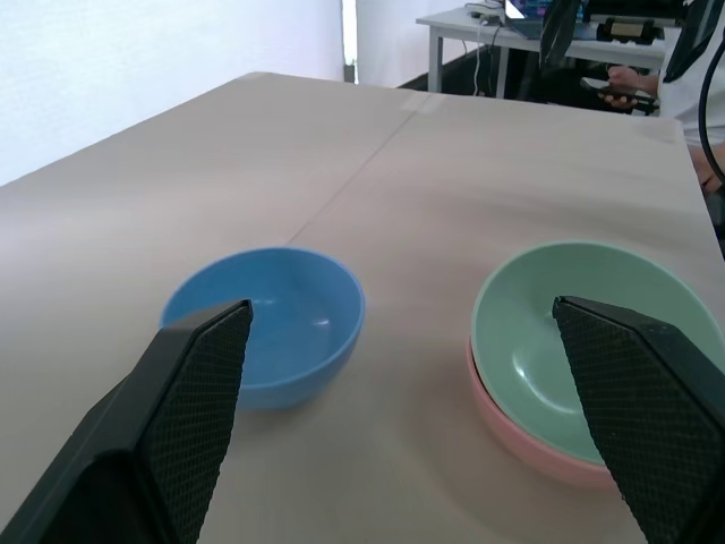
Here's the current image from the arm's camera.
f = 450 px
Q1. Please report the distance between the lens and the spot at pixel (x=30, y=275). (Unit: millimeters) Digits only.
A1. 417

Q2. What is the depth value of the spot at pixel (x=107, y=102)? (Unit: millimeters) Digits only.
A2. 785

Q3. Can you tell how far the spot at pixel (x=417, y=433) is from the camera? (Unit: millimeters) Digits only.
A3. 277

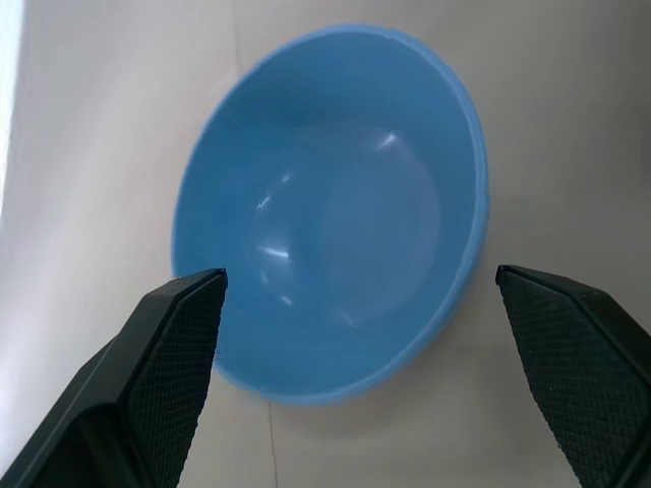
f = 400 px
Q4. Please report the distance between the lens and the spot at pixel (x=260, y=468). (Unit: millimeters) Digits only.
A4. 212

Q5. What is the depth value of the spot at pixel (x=356, y=261)? (Unit: millimeters) Digits only.
A5. 187

Q6. Can you tell how far the spot at pixel (x=375, y=444) is from the camera? (Unit: millimeters) Digits only.
A6. 165

